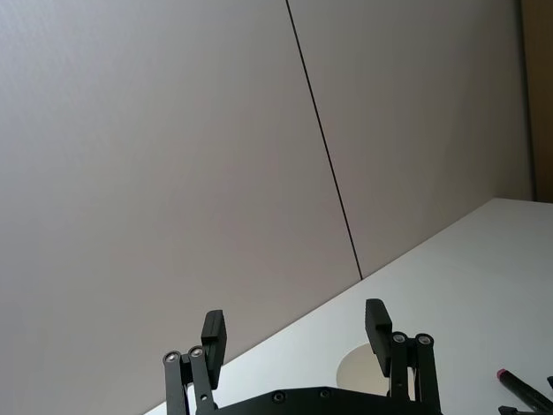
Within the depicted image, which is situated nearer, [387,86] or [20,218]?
[20,218]

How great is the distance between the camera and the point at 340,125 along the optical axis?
0.617 metres

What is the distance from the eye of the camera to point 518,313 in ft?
1.596

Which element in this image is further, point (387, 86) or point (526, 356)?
point (387, 86)

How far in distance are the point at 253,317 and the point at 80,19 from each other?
489mm

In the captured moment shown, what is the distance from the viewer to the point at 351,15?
0.595 metres

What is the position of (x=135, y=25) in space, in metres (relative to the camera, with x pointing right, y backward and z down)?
(-0.186, -0.455, -0.241)

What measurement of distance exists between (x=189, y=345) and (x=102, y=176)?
0.282m

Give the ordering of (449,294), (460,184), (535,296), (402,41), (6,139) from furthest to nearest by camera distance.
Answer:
(460,184), (402,41), (449,294), (535,296), (6,139)

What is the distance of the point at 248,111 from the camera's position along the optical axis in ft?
1.766

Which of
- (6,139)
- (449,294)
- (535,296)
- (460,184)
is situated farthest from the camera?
(460,184)

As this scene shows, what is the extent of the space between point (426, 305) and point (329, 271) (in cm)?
17.3

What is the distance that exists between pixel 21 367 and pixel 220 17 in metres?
0.539

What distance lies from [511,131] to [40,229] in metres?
0.976

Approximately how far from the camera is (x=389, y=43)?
638mm

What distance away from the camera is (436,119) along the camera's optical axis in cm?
71.7

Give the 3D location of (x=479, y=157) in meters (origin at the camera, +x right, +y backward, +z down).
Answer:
(0.468, -0.790, -0.115)

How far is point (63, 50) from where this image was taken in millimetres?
422

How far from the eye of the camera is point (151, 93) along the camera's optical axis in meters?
0.473

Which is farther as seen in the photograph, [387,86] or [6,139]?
[387,86]

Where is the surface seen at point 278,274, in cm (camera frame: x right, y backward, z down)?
(0.4, -59.6, 11.3)

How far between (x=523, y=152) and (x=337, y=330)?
0.690m

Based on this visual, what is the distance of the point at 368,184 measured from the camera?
66.1cm
